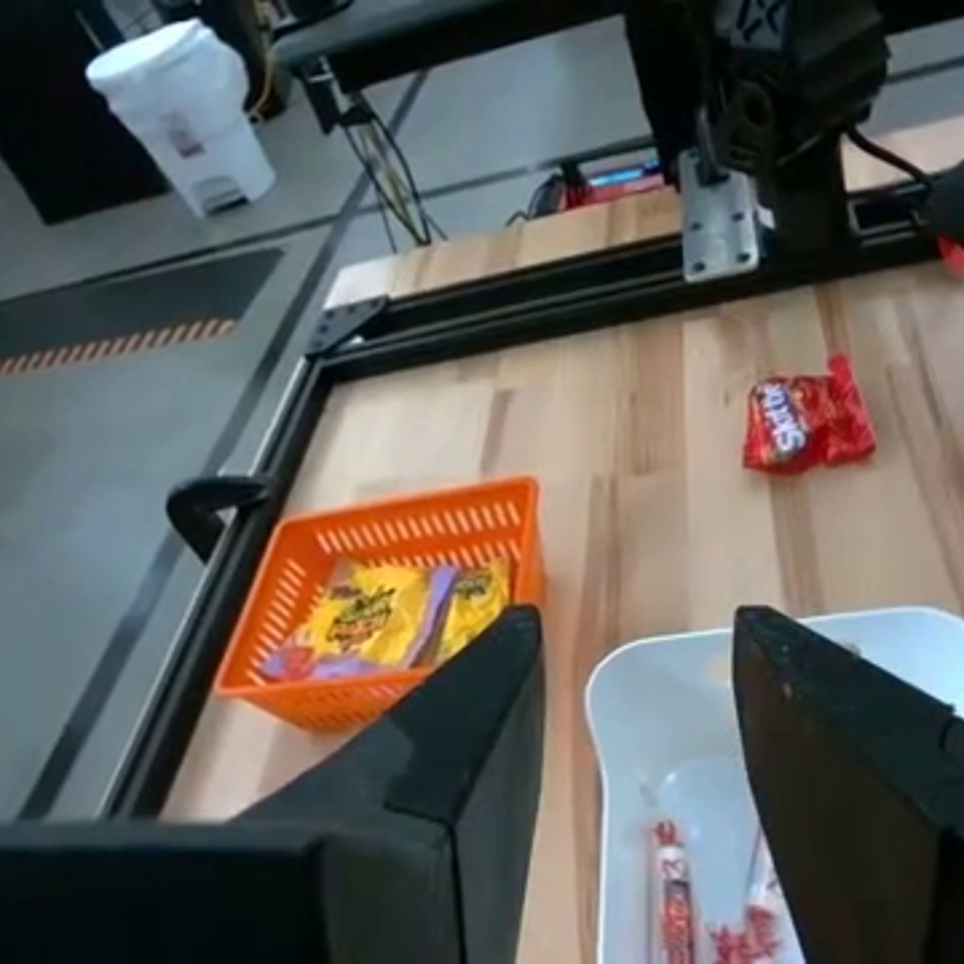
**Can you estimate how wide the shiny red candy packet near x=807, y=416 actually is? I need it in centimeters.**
Close to 7 centimeters.

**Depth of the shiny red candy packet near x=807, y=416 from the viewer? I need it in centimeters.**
Looks like 47 centimeters.

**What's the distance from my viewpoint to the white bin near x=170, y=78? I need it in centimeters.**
I'd say 312 centimeters.

